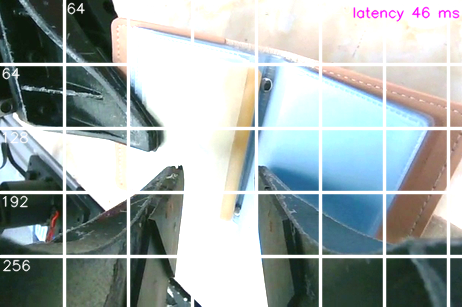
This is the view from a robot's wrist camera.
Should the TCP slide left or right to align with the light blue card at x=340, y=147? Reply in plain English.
Right, as far as I can tell.

